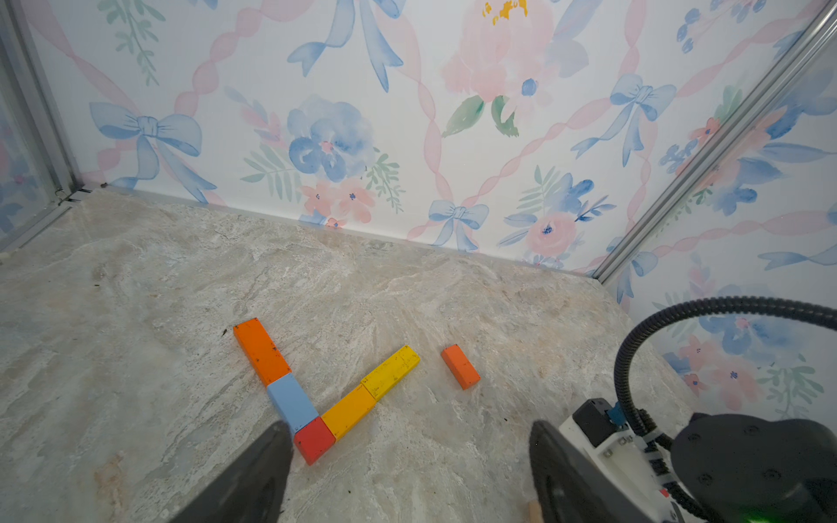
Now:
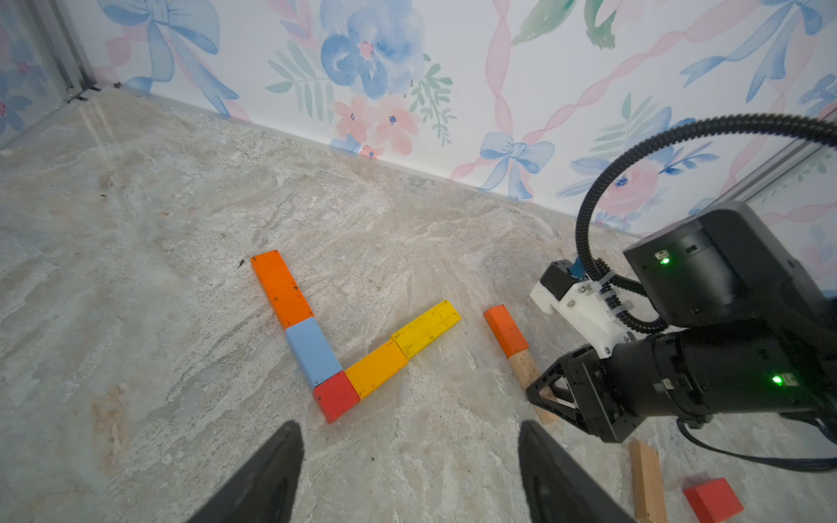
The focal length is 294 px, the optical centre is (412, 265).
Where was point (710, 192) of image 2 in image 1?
[618, 232]
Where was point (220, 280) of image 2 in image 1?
[206, 349]
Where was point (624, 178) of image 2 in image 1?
[549, 227]
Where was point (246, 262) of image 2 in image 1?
[229, 330]
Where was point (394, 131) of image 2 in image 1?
[354, 205]
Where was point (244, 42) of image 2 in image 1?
[223, 146]
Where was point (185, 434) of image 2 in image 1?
[180, 490]
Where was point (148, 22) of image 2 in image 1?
[139, 136]
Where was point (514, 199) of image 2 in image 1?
[462, 251]
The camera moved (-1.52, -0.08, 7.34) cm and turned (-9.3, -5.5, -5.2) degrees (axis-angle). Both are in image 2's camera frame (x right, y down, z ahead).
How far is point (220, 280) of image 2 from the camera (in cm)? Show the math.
Match in image 1: (206, 349)
Lens distortion: small
Without the rotation = (206, 349) rotated by (9.3, 5.5, 5.2) degrees = (246, 280)
Parallax in x = 246 - 220 = 26 px
Pixels from centre = 246 - 412 = -166 px
Depth = (focal length * move right - pixels from centre * move ahead) / parallax = (294 * (-1.52) - (-166) * 7.34) / 26 = (-446.88 - (-1218.44)) / 26 = 771.56 / 26 = 29.7 cm
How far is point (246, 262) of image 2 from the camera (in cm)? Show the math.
Match in image 1: (229, 330)
Lens distortion: small
Without the rotation = (229, 330) rotated by (9.3, 5.5, 5.2) degrees = (266, 265)
Parallax in x = 266 - 246 = 20 px
Pixels from centre = 266 - 412 = -146 px
Depth = (focal length * move right - pixels from centre * move ahead) / parallax = (294 * (-1.52) - (-146) * 7.34) / 20 = (-446.88 - (-1071.64)) / 20 = 624.76 / 20 = 31.2 cm
